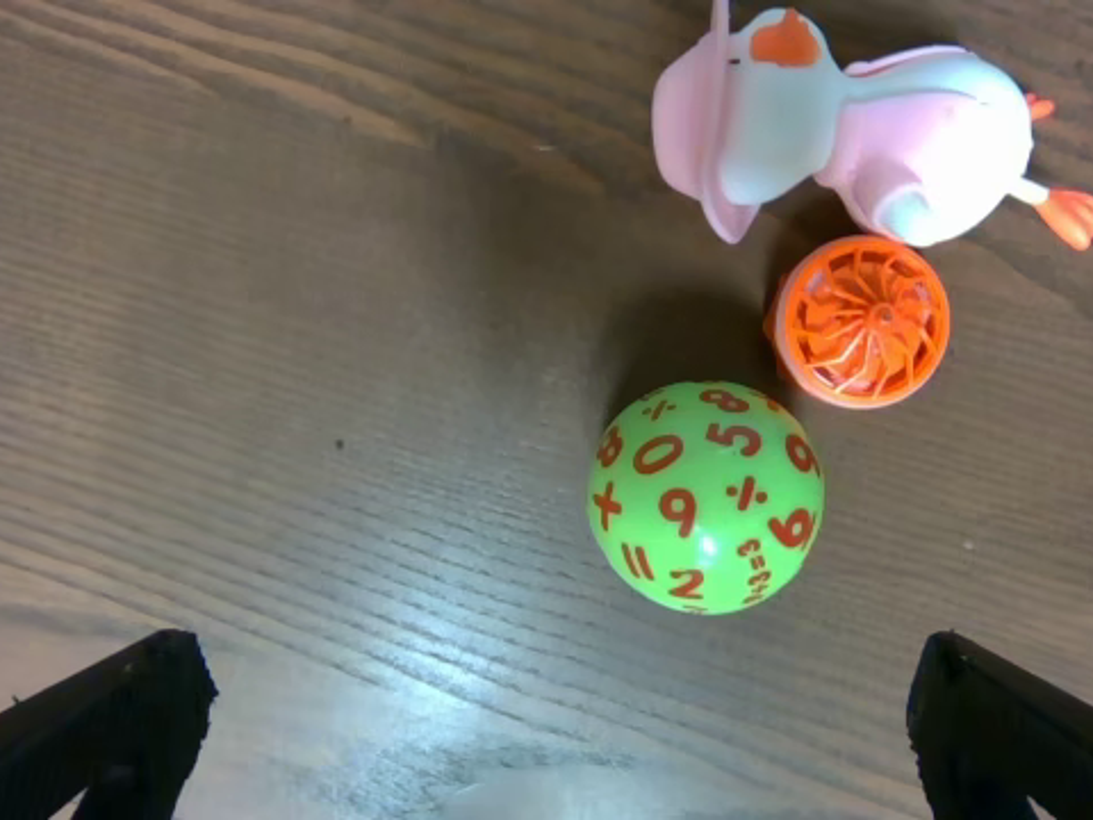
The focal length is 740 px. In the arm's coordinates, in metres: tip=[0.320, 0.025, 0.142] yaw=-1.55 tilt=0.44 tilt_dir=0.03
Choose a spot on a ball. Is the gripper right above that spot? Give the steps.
Ball: pixel (709, 470)
Spot straight below the gripper: (544, 506)
Offset right in the image ≈ 0.041 m
Offset up in the image ≈ 0.019 m
Image right, in the arm's axes = (cos(yaw), sin(yaw)) = (cos(-1.55), sin(-1.55)) = (0.021, -1.000)
Image up, in the arm's axes = (-sin(yaw), cos(yaw)) = (1.000, 0.021)
Move = offset right · image right + offset up · image up = 0.041 · (0.021, -1.000) + 0.019 · (1.000, 0.021) = (0.020, -0.041) m
New position = tip + move = (0.320, 0.025) + (0.020, -0.041) = (0.340, -0.016) m
Distance to move = √(0.020² + (-0.041)²) = 0.046 m
Lined up (within 0.02 m)? 0.046 ≥ 0.02, so no
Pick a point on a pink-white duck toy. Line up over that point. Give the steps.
Pink-white duck toy: pixel (900, 126)
Spot straight below the gripper: (544, 506)
Offset right in the image ≈ 0.094 m
Offset up in the image ≈ 0.110 m
Image right, in the arm's axes = (cos(yaw), sin(yaw)) = (cos(-1.55), sin(-1.55)) = (0.021, -1.000)
Image up, in the arm's axes = (-sin(yaw), cos(yaw)) = (1.000, 0.021)
Move = offset right · image right + offset up · image up = 0.094 · (0.021, -1.000) + 0.110 · (1.000, 0.021) = (0.112, -0.092) m
New position = tip + move = (0.320, 0.025) + (0.112, -0.092) = (0.432, -0.067) m
Distance to move = √(0.112² + (-0.092)²) = 0.145 m
Already lined up (within 0.02 m)? 0.145 ≥ 0.02, so no
